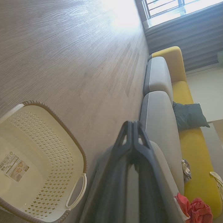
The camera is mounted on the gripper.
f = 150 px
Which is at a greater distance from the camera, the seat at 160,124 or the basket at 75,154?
The seat is farther.

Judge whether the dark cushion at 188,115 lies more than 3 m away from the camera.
no

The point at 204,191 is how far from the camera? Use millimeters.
About 1242 mm.

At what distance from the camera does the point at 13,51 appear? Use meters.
It's 0.553 m away.

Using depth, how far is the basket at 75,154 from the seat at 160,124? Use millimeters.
993 mm or so.

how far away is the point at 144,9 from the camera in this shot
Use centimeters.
About 293.4 cm from the camera.

